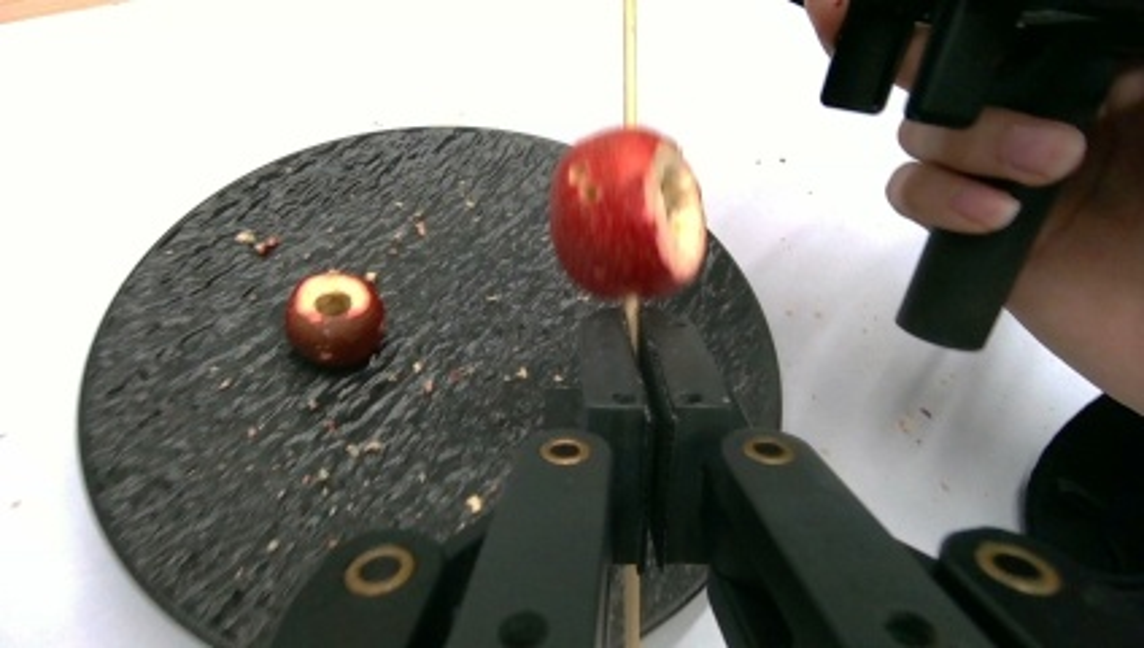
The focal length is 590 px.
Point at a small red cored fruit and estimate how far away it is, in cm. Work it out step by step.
Pixel: (624, 209)
Endpoints: (628, 128), (628, 295)
Apparent size = 295 - 128 = 167 px
Physical size ~ 2.5 cm
Distance from the camera = focal length * physical size / apparent size = 590 * 2.5 / 167 = 8.8 cm
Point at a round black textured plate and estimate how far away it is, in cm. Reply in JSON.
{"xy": [260, 454], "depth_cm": 16.2}
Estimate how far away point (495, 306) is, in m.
0.212
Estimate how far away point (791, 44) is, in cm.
40.1
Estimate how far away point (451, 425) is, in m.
0.181
